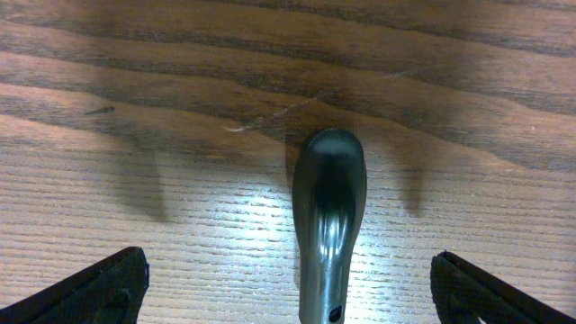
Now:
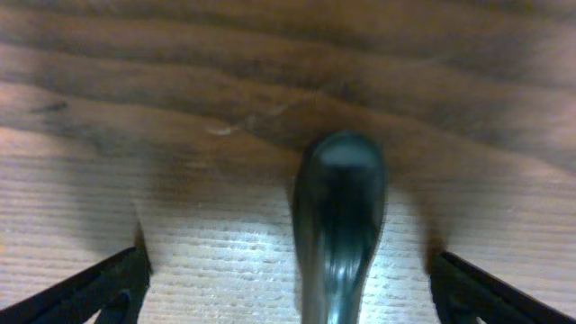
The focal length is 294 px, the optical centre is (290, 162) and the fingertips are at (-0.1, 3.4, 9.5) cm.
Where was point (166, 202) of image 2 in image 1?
[188, 189]
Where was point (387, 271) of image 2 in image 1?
[373, 249]
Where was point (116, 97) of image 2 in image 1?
[153, 102]
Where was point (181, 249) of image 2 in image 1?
[199, 229]
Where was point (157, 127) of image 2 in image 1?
[185, 126]
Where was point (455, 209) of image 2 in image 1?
[427, 194]
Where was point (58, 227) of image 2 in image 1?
[97, 210]
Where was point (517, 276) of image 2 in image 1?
[484, 254]
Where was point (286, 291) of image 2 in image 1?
[288, 268]
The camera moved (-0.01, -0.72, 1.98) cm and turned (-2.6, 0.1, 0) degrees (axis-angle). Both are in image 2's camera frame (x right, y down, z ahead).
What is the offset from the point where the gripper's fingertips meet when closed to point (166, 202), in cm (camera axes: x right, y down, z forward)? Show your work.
Same point in image 1: (188, 189)
Lens distortion: small
Corrected for the turn = (188, 189) rotated by (2.6, -0.1, 0) degrees = (188, 176)
Disparity in y = 176 - 202 = -26 px
Pixels from centre = 176 - 162 = 14 px
Depth = (focal length × move down - pixels from centre × move ahead) / disparity = (294 × (-0.72) - 14 × 1.98) / (-26) = (-211.68 - 27.72) / (-26) = -239.4 / (-26) = 9.2 cm
Right of the camera = (x - centre x) × depth / focal length = (166 - 290) × 9.2 / 294 = -3.9 cm
Down from the camera = (y - centre y) × depth / focal length = (202 - 162) × 9.2 / 294 = 1.3 cm
From the fingertips = (right, down, depth) - fingertips = (-3.9, 1.3, 9.2) - (-0.1, 3.4, 9.5) = (-3.8, -2.1, -0.3) cm
Would closing now pinch that exact spot? no
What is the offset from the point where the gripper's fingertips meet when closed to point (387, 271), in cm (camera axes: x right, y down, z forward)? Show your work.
Same point in image 1: (373, 249)
Lens distortion: small
Corrected for the turn = (373, 249) rotated by (2.6, -0.1, 0) degrees = (371, 235)
Disparity in y = 235 - 271 = -36 px
Pixels from centre = 235 - 162 = 73 px
Depth = (focal length × move down - pixels from centre × move ahead) / disparity = (294 × (-0.72) - 73 × 1.98) / (-36) = (-211.68 - 144.54) / (-36) = -356.22 / (-36) = 9.9 cm
Right of the camera = (x - centre x) × depth / focal length = (387 - 290) × 9.9 / 294 = 3.3 cm
Down from the camera = (y - centre y) × depth / focal length = (271 - 162) × 9.9 / 294 = 3.7 cm
From the fingertips = (right, down, depth) - fingertips = (3.3, 3.7, 9.9) - (-0.1, 3.4, 9.5) = (3.4, 0.3, 0.4) cm
Would closing now pinch that exact spot? maybe
